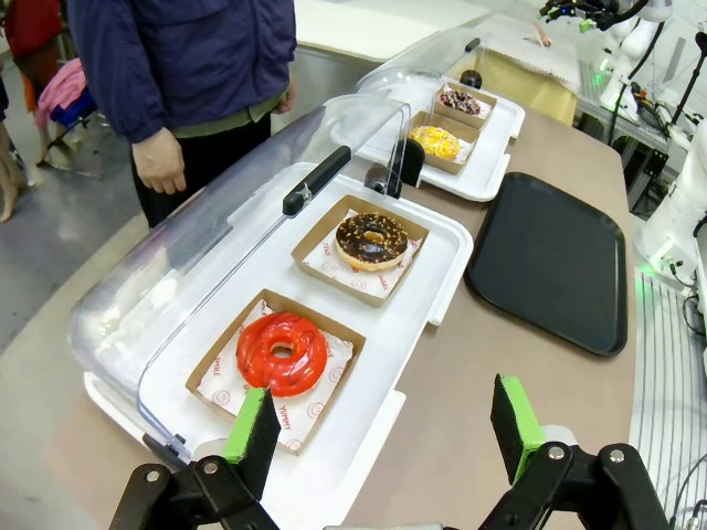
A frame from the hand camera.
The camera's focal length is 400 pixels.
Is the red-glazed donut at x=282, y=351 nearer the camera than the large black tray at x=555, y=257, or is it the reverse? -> red-glazed donut
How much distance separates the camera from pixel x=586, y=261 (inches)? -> 22.8
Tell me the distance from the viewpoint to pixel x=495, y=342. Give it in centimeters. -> 46.5
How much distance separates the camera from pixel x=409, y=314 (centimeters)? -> 47.4
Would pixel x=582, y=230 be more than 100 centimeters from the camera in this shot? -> no
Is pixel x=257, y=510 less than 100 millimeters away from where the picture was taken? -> yes
